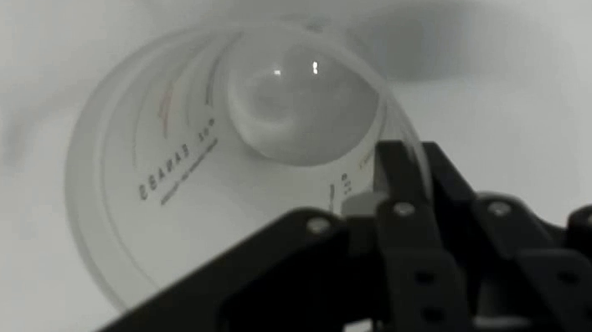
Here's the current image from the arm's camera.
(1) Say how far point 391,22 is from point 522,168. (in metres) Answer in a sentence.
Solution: The Euclidean distance from point 391,22 to point 522,168 measures 0.08 m.
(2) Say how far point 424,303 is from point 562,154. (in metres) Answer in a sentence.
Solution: The Euclidean distance from point 424,303 to point 562,154 measures 0.19 m.
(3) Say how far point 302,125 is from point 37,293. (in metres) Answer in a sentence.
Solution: The Euclidean distance from point 302,125 to point 37,293 measures 0.16 m.
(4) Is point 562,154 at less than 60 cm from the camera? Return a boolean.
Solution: true
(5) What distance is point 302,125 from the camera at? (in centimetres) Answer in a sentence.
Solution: The estimated depth of point 302,125 from the camera is 26 cm.
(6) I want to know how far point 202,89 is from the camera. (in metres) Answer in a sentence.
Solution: Point 202,89 lies at roughly 0.25 m from the camera.
